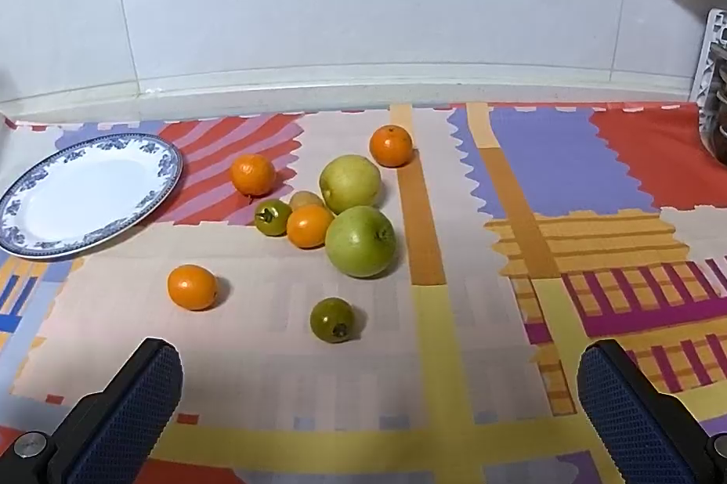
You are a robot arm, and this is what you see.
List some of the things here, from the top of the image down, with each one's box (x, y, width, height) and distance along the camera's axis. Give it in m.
1. green apple: [320, 154, 62, 60]; 0.376 m
2. small green fruit: [254, 199, 37, 38]; 0.366 m
3. green apple: [325, 205, 72, 73]; 0.318 m
4. small green fruit: [309, 298, 47, 46]; 0.281 m

